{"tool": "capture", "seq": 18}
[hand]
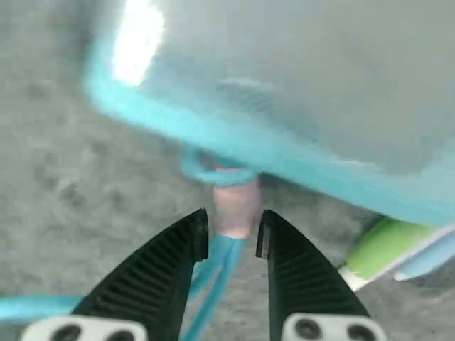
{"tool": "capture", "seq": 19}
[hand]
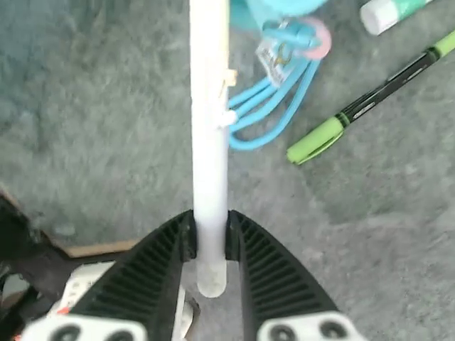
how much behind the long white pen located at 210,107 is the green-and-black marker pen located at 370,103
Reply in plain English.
Estimated 10.9cm.
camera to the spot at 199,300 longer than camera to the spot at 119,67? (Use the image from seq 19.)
yes
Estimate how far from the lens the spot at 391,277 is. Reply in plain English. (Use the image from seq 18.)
About 15.3cm.
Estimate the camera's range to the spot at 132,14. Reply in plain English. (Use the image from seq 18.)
It's roughly 9.3cm from the lens.
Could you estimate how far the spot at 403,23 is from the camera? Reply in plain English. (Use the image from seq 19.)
I'd estimate 20.5cm.
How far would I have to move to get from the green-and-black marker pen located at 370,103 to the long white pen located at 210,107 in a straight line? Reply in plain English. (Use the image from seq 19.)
Around 15.1cm, point to point.
